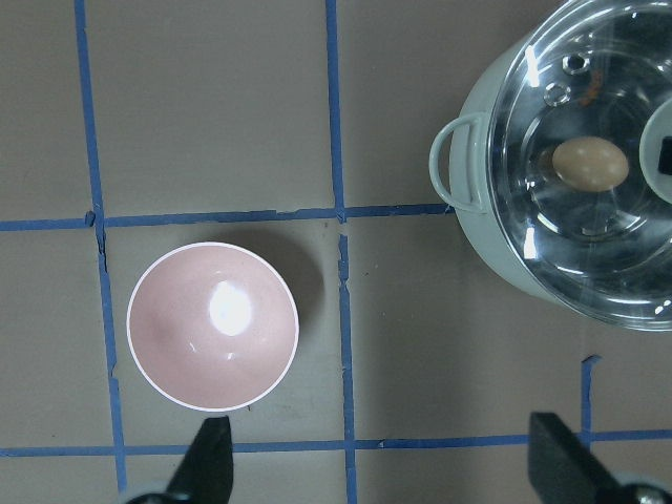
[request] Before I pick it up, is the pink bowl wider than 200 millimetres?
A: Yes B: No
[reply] B
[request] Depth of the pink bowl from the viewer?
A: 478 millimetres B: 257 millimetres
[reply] A
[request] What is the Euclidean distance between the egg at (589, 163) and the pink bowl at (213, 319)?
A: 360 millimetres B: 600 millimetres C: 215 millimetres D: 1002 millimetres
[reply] A
